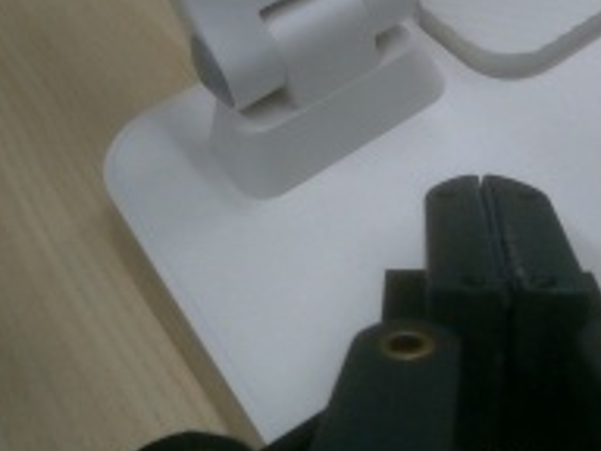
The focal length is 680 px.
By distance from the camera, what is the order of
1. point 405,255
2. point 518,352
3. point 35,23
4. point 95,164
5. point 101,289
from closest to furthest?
1. point 518,352
2. point 405,255
3. point 101,289
4. point 95,164
5. point 35,23

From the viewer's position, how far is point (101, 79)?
18.8 centimetres

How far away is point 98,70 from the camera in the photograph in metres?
0.19

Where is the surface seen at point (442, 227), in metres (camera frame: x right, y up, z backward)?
(0.018, 0.000, -0.087)

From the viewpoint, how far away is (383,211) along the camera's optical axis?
0.408 ft

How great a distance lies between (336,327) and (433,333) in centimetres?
4.4

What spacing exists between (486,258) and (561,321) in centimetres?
1.2

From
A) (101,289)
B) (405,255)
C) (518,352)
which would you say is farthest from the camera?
(101,289)

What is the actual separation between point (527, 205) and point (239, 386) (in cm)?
5.4

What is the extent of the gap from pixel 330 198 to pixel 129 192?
39 mm

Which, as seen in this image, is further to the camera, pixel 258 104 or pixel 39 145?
pixel 39 145

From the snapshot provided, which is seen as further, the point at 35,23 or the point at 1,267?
the point at 35,23

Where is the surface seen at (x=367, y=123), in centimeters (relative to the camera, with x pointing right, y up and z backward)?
(1.3, 2.0, -13.1)

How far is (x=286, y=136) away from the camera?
125mm

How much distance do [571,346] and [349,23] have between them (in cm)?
7.2

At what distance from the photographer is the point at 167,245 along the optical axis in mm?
130

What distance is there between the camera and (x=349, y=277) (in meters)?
0.12

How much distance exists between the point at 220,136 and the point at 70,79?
0.08 m

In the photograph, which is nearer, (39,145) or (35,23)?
(39,145)

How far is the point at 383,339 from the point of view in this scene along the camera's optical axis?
0.07 meters

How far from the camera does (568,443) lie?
71 mm

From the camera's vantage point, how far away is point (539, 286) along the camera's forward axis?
73mm

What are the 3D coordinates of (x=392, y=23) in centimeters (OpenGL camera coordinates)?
(1.7, 3.7, -12.3)
